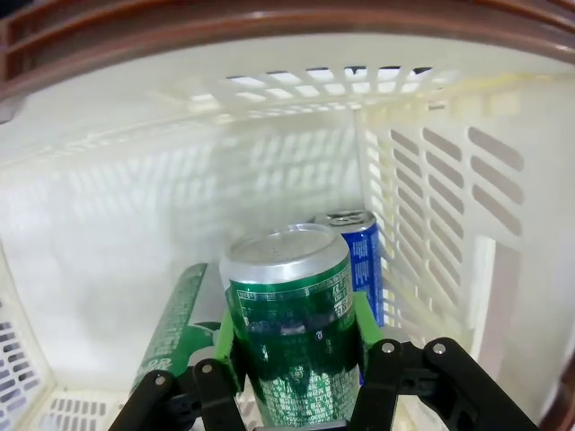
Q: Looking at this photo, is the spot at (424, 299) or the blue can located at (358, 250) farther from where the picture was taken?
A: The blue can located at (358, 250) sits farther back.
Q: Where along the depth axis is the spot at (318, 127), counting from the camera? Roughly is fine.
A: The depth is 232 mm.
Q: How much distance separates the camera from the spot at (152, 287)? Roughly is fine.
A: Close to 251 mm.
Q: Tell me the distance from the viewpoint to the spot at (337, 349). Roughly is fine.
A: Looks like 113 mm.
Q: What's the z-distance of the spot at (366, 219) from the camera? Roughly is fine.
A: Around 224 mm.
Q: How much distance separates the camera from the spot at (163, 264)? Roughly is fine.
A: I'd estimate 247 mm.
